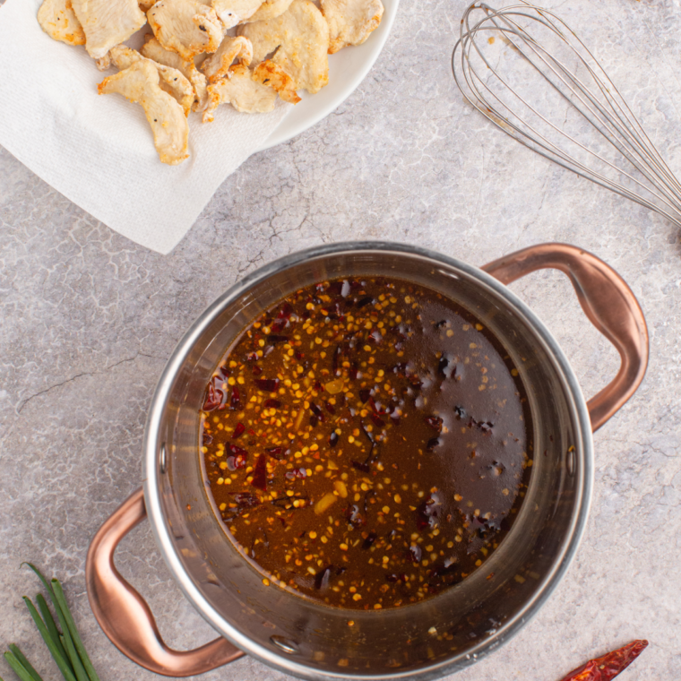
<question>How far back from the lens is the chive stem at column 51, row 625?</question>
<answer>Approximately 0.325 m.</answer>
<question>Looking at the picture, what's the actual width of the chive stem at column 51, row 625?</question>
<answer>0.004 m</answer>
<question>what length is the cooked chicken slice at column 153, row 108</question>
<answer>Estimated 0.045 m.</answer>
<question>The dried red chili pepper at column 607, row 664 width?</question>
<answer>Around 0.012 m across.</answer>
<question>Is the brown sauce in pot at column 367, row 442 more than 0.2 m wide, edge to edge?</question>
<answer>no</answer>
